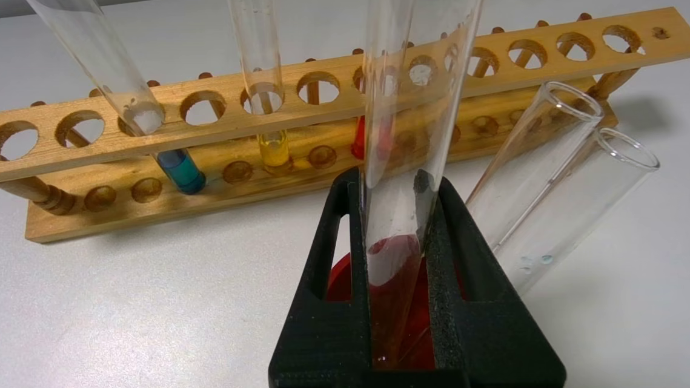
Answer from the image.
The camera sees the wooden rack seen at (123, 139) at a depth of eight inches.
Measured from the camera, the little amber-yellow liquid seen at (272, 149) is nine inches away.
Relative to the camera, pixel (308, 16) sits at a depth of fourteen inches.
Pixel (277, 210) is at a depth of eleven inches.
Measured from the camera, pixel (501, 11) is fourteen inches away.
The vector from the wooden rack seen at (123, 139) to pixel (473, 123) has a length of nine inches.
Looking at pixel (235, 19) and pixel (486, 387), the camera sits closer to pixel (486, 387).
